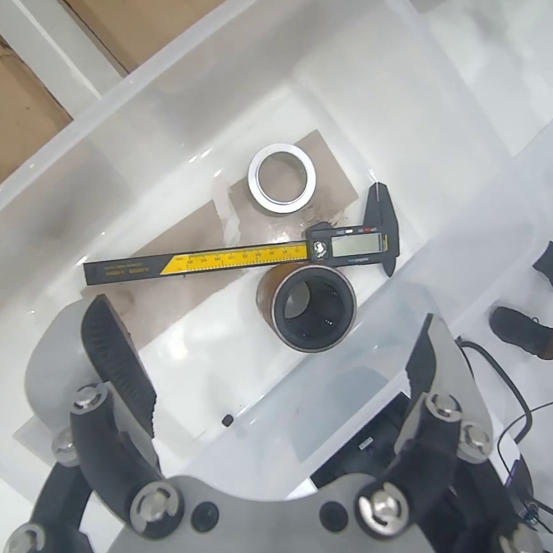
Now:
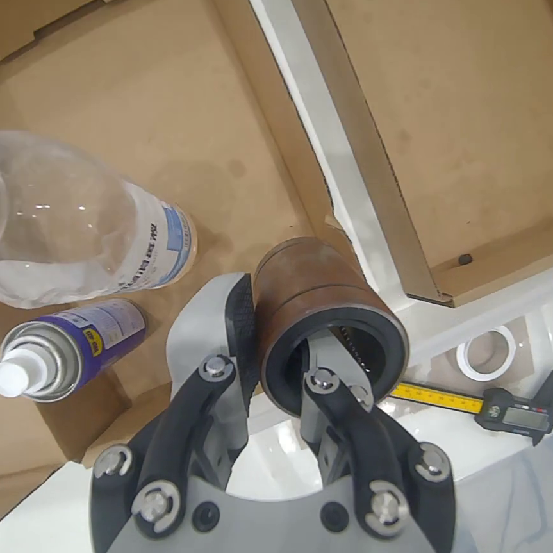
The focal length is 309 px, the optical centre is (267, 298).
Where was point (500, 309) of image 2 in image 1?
[167, 55]
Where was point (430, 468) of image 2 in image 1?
on the gripper
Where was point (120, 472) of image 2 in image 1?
on the gripper
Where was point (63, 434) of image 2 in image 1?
out of view
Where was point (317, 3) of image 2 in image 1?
out of view
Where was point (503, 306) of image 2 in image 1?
[170, 52]
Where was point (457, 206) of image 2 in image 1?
hidden
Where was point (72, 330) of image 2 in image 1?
out of view
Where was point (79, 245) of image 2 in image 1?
out of view
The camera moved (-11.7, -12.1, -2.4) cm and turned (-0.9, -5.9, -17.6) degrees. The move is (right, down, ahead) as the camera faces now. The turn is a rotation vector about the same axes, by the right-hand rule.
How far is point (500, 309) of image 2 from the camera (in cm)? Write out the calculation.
Same point in image 1: (167, 55)
Lens distortion: too large to triangulate
Depth ≈ 15.5 cm
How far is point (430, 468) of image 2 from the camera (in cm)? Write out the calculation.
Same point in image 1: it moves with the camera, so can't triangulate
Depth ≈ 7.0 cm
